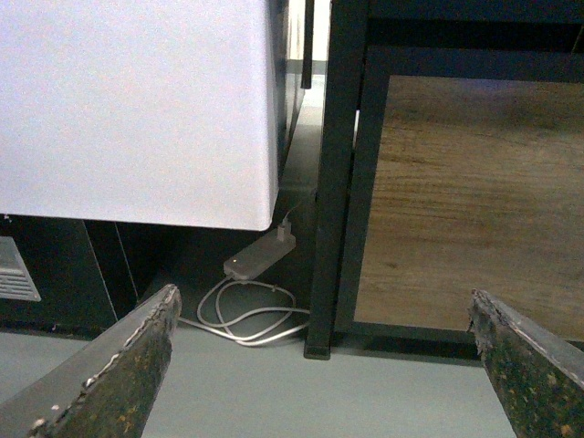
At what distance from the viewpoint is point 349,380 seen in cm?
70.2

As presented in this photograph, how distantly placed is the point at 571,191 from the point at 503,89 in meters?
0.182

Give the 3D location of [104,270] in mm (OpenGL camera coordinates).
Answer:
(-368, -94, -712)

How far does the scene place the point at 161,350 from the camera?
87mm

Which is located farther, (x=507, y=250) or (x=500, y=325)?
(x=507, y=250)

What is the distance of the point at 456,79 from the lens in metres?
0.432

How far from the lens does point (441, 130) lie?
465 millimetres

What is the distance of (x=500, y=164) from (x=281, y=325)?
545 millimetres

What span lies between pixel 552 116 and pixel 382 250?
28.0 centimetres

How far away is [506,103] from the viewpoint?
0.439 metres

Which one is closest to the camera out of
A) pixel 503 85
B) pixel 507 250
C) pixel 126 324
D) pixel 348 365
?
pixel 126 324

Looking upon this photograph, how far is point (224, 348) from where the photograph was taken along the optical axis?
76.4 centimetres

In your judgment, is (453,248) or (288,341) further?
(288,341)

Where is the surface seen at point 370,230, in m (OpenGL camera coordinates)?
(0.119, -0.012, -0.553)

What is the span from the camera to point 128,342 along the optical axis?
0.242ft

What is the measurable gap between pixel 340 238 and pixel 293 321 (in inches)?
12.88

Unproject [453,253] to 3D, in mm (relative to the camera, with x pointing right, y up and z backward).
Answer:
(249, -47, -560)

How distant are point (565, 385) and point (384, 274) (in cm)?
54.2

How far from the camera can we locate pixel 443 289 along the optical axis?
0.601 metres

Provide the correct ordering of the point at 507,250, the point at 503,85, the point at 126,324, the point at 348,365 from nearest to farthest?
the point at 126,324 < the point at 503,85 < the point at 507,250 < the point at 348,365

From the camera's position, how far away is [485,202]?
1.671 feet

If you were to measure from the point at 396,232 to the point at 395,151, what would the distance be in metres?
0.130

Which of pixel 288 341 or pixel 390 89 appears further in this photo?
pixel 288 341
